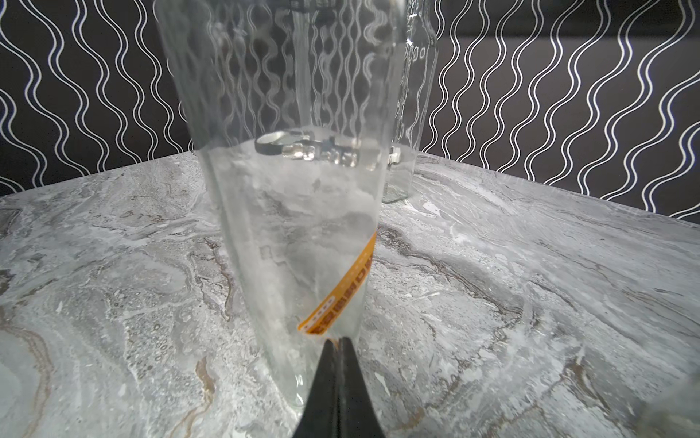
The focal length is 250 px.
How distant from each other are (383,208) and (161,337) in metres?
0.274

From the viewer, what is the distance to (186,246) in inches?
10.43

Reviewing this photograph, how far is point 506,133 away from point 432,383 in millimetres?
497

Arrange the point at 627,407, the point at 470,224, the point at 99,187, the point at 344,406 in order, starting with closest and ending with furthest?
the point at 344,406 < the point at 627,407 < the point at 470,224 < the point at 99,187

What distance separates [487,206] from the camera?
0.372 metres

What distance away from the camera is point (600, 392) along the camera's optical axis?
0.548 ft

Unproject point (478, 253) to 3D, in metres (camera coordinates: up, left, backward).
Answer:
(-0.041, -0.160, -0.281)

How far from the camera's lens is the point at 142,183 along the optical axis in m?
0.376

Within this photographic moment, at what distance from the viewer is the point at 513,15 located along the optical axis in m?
0.429

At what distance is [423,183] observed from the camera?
1.408 feet

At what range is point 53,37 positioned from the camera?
36.8cm

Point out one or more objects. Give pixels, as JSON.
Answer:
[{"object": "bottle", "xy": [288, 190]}]

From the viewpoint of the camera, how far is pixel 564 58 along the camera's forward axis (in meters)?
0.410

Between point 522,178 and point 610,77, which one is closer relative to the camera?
point 610,77

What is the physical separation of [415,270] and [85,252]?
339mm

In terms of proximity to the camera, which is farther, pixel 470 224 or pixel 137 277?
pixel 470 224

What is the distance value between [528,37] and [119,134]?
2.508 ft

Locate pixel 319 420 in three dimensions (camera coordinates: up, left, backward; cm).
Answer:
(-4.7, 0.5, -6.0)
